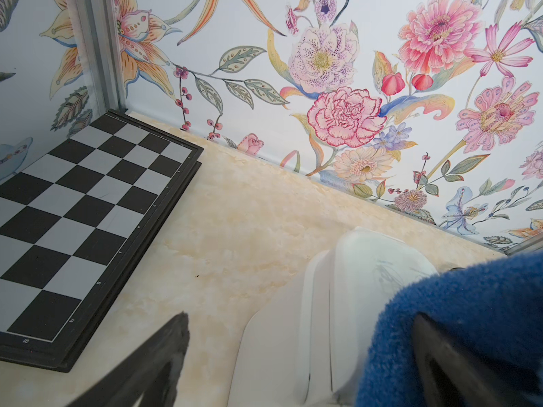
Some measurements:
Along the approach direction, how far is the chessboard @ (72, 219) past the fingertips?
16.4 cm or so.
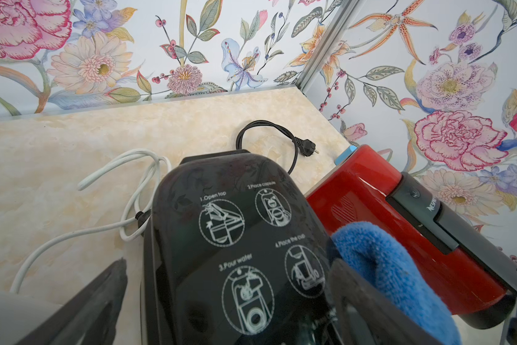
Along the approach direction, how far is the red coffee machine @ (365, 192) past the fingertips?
13.8 cm or so.
